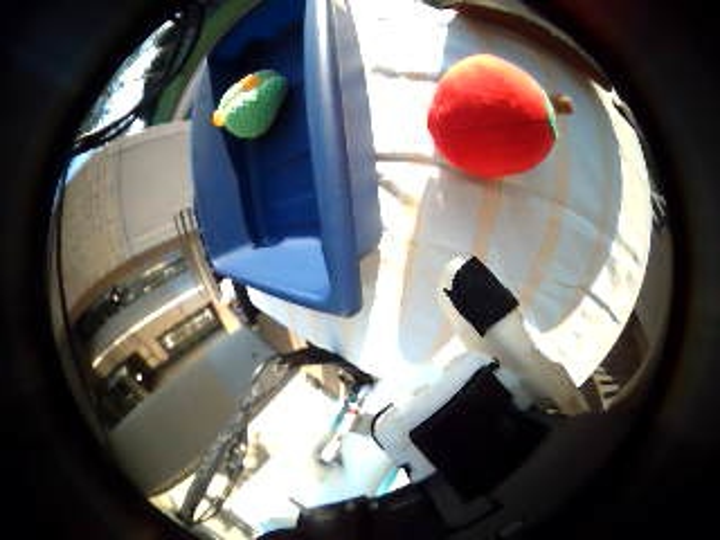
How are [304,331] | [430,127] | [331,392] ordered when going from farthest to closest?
[331,392], [304,331], [430,127]

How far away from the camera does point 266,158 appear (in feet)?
0.64

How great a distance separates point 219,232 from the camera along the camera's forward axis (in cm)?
19.9

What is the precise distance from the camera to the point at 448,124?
0.07 metres

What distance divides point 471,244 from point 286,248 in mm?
204

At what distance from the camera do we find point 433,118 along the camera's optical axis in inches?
3.08

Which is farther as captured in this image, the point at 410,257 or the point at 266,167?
the point at 266,167

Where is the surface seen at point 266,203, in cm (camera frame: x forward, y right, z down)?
(22.7, -13.7, -9.2)

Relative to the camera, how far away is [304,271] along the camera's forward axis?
13.6cm

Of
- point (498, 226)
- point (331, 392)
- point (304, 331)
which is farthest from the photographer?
point (331, 392)

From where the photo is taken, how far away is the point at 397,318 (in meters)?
0.20

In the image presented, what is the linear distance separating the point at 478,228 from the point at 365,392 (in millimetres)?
571

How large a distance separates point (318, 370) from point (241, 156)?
2853mm

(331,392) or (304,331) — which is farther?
(331,392)

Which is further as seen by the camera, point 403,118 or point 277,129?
point 277,129

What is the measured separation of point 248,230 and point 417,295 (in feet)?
0.85

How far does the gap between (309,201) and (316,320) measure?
0.20 metres

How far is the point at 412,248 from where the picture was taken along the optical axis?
156 millimetres

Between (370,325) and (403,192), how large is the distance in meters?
0.17

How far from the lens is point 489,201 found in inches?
4.27

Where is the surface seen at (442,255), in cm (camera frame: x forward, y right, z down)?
(14.5, 7.5, -0.9)

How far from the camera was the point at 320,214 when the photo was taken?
0.237ft

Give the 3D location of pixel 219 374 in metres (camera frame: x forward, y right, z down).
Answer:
(2.417, -2.797, 2.200)
